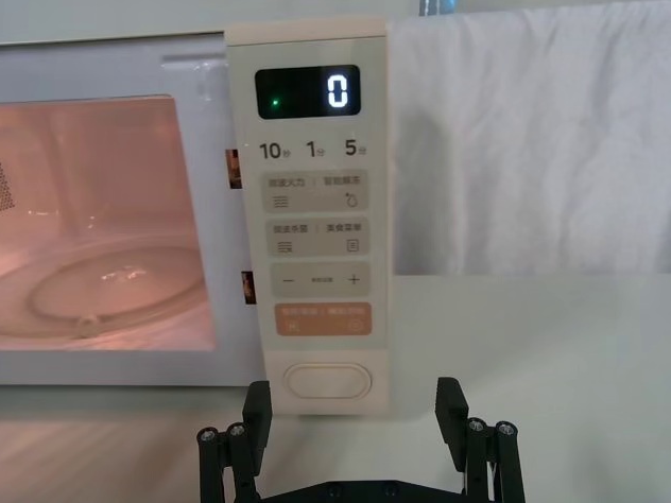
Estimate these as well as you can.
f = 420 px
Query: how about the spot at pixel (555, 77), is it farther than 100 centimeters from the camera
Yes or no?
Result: No
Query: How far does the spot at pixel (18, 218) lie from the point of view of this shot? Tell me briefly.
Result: 49.1 centimeters.
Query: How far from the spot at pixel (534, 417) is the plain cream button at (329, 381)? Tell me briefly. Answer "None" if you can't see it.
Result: Estimated: 15.0 centimeters.
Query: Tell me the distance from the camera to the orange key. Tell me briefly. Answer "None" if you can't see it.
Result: I'd say 25.6 centimeters.
